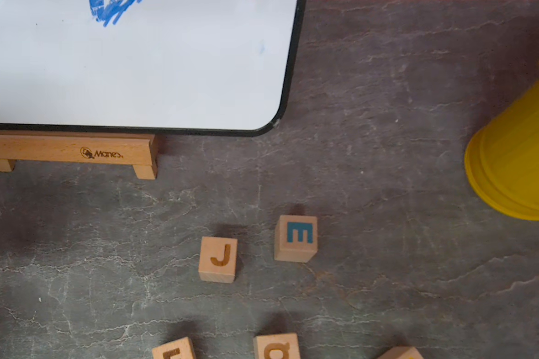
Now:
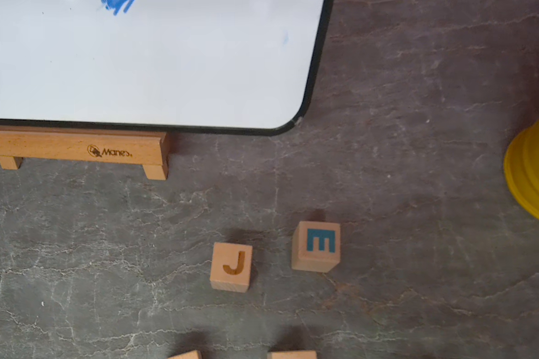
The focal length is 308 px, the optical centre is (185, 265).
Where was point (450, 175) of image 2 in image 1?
[417, 170]
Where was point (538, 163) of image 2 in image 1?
[492, 158]
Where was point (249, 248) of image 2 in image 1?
[234, 241]
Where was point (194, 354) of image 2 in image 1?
[185, 340]
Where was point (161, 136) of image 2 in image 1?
[150, 138]
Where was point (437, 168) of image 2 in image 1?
[405, 164]
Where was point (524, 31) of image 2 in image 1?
[482, 37]
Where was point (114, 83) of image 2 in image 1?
[105, 89]
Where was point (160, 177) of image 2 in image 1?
[149, 176]
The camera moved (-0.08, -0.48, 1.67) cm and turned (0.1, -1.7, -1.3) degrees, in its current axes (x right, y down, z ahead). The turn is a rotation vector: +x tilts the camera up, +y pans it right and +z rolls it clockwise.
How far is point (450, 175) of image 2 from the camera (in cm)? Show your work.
In image 1: (417, 170)
Lens distortion: small, but non-square pixels can throw off triangulation
Depth by eye ≈ 25.5 cm
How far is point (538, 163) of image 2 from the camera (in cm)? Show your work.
In image 1: (492, 158)
Lens distortion: small, but non-square pixels can throw off triangulation
Depth by eye ≈ 22.2 cm
